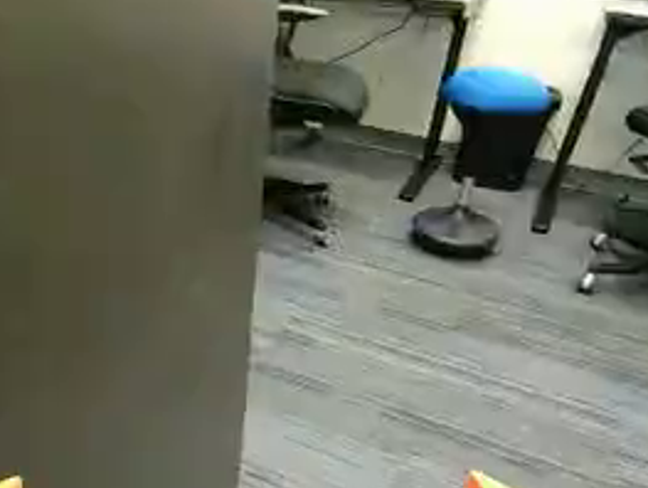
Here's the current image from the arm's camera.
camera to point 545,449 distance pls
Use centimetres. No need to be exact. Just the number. 146
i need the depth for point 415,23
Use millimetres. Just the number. 3019
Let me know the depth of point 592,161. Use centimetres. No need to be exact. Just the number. 301
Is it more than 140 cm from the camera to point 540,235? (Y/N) Y.
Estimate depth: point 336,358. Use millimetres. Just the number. 1675
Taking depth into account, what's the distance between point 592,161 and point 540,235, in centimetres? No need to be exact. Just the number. 65
